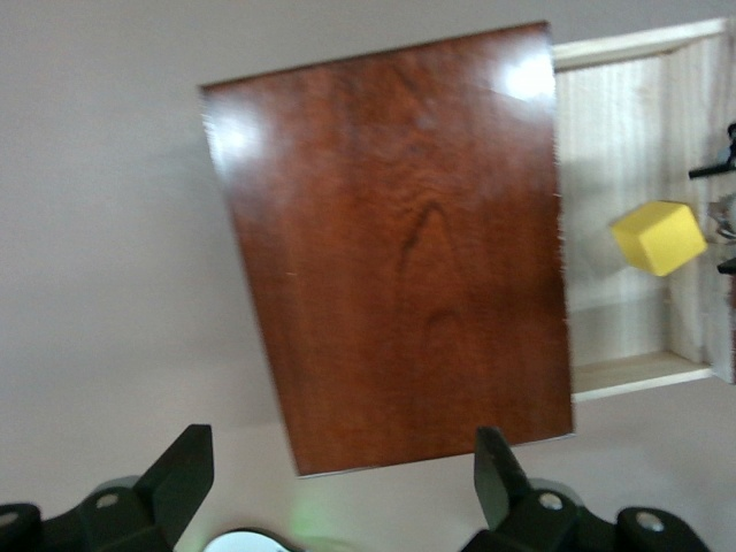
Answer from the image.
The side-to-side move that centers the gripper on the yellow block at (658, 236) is 27.0 centimeters to the right.
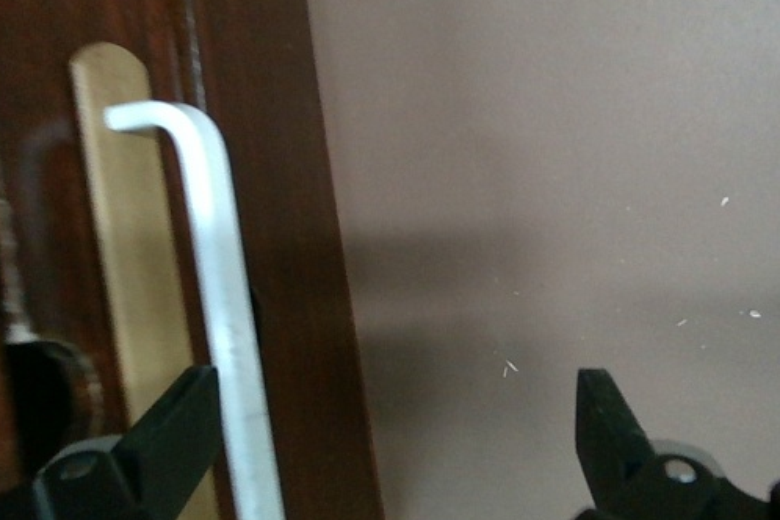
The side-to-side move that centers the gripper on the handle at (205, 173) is 6.0 centimeters to the left.
